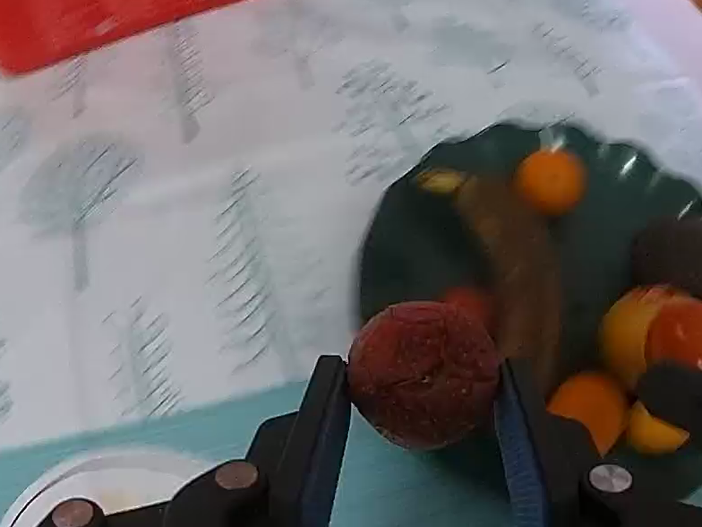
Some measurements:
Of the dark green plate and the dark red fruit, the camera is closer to the dark red fruit.
